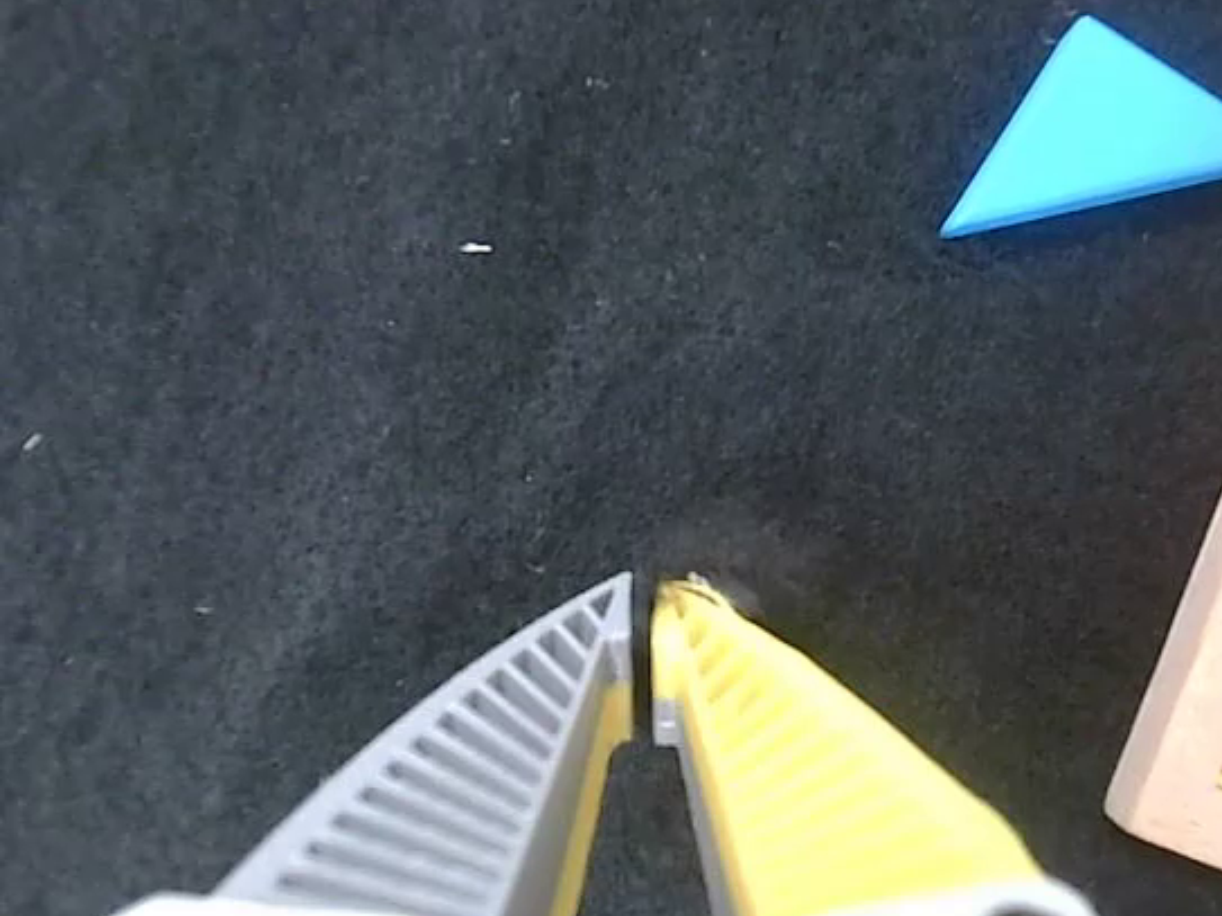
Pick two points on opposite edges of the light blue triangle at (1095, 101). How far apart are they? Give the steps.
True size ≈ 2.5 cm
Edges: (1077, 19), (1118, 204)
Apparent size = √((1118 − 1077)² + (204 − 19)²) = 189 px
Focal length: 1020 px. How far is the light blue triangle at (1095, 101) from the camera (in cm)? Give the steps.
Distance = focal length × true size ÷ apparent size = 1020 × 2.5 ÷ 189 = 13.5 cm
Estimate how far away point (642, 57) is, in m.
0.148
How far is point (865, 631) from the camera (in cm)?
14.5
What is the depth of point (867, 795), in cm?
9.2
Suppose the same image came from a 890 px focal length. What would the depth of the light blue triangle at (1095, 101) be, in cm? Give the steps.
Distance = focal length × true size ÷ apparent size = 890 × 2.5 ÷ 189 = 11.8 cm
